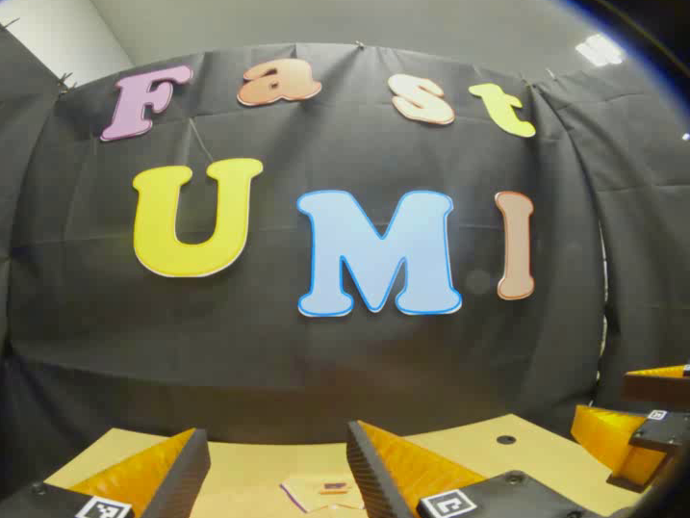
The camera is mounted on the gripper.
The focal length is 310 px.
Q: The spot at pixel (319,267) or the spot at pixel (490,163), which one's closer?
(A) the spot at pixel (490,163) (B) the spot at pixel (319,267)
A: (B)
Q: Please tell me the depth of the spot at pixel (456,114) as seen from the camera.
(A) 922 mm (B) 1905 mm
A: (A)
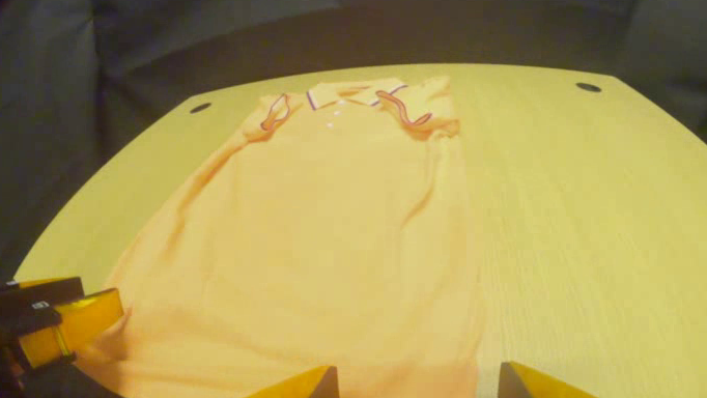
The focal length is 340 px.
Q: The spot at pixel (278,396) or the spot at pixel (351,266), which one's closer?
(A) the spot at pixel (351,266) (B) the spot at pixel (278,396)
A: (B)
Q: Please tell me the depth of the spot at pixel (397,12) as seen from the camera.
(A) 129 mm (B) 361 mm (C) 216 mm (D) 603 mm
A: (D)
